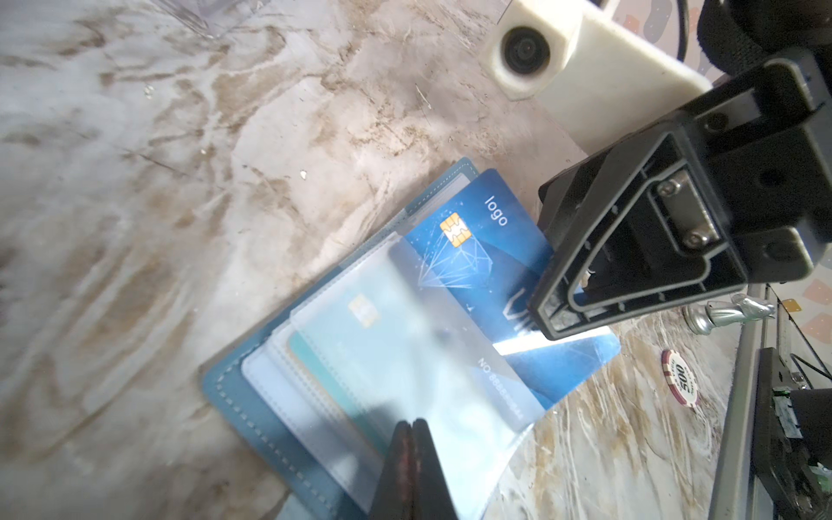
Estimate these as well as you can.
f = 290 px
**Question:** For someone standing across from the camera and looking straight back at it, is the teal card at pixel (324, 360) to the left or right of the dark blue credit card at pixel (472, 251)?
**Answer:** Right

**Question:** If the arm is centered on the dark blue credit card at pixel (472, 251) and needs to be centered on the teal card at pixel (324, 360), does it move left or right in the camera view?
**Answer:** Left

